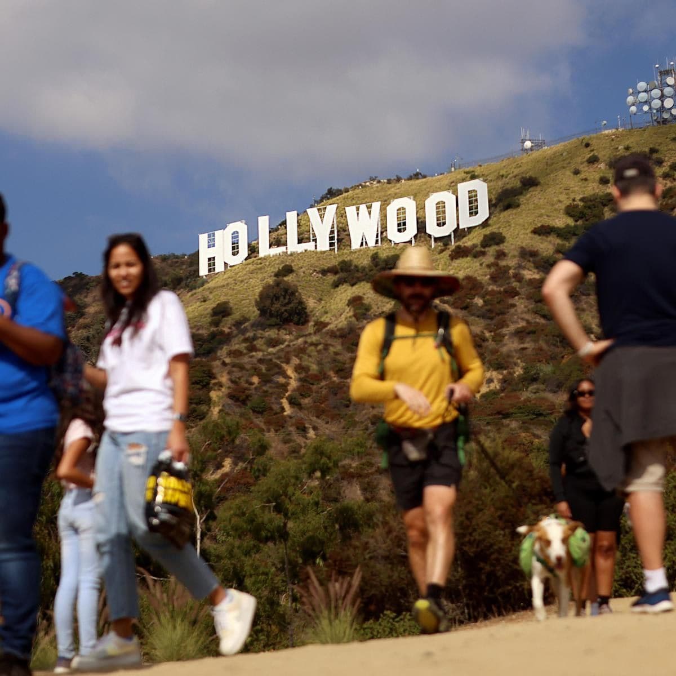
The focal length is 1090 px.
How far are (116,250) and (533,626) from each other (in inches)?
103

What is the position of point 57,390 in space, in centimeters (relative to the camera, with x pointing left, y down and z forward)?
(116, 22, 453)

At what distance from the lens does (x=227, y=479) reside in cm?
3791

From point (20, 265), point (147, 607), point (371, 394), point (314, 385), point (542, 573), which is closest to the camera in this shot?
point (20, 265)

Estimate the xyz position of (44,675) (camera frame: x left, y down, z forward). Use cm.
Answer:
(134, 154, 498)

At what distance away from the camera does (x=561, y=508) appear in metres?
8.48

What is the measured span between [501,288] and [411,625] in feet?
164

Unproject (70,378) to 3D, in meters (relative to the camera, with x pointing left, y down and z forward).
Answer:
(1.12, 0.17, 4.57)

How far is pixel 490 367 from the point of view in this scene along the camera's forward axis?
187 ft

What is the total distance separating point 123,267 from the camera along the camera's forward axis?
5062mm

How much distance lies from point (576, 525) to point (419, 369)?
123 inches

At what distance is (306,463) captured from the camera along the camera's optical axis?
99.7 ft

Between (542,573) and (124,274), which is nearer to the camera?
(124,274)

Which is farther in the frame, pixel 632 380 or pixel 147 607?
pixel 147 607

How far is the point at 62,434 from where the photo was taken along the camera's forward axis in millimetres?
5898

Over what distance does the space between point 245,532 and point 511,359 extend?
33492mm

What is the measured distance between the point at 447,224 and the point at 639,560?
5854 centimetres

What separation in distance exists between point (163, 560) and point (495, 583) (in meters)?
19.5

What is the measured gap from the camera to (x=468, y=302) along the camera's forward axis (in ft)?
217

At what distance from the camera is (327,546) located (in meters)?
27.2

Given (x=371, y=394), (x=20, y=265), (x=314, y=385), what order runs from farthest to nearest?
(x=314, y=385)
(x=371, y=394)
(x=20, y=265)

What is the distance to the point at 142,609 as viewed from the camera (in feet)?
42.4

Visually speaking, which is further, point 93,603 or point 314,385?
point 314,385
